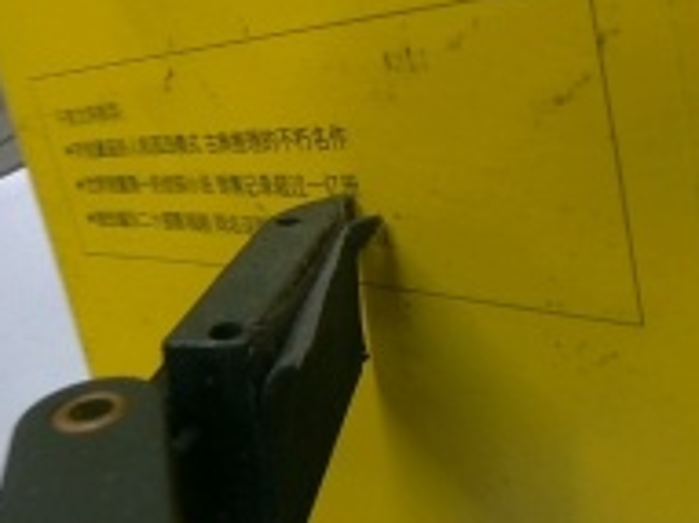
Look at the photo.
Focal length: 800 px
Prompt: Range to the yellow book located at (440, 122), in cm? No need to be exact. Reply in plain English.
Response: The yellow book located at (440, 122) lies at roughly 9 cm from the camera.

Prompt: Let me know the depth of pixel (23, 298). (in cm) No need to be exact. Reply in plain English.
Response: Relative to the camera, pixel (23, 298) sits at a depth of 32 cm.

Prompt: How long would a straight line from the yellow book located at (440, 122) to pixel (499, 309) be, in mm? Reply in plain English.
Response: Taking depth into account, the yellow book located at (440, 122) and pixel (499, 309) are 22 mm apart.

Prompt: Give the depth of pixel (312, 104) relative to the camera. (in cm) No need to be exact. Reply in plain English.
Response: From the viewpoint of this photo, pixel (312, 104) is 10 cm away.

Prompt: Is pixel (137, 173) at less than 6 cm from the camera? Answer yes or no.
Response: No.

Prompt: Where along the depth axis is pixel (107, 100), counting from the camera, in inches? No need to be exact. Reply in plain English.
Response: From the lens, pixel (107, 100) is about 6 in away.

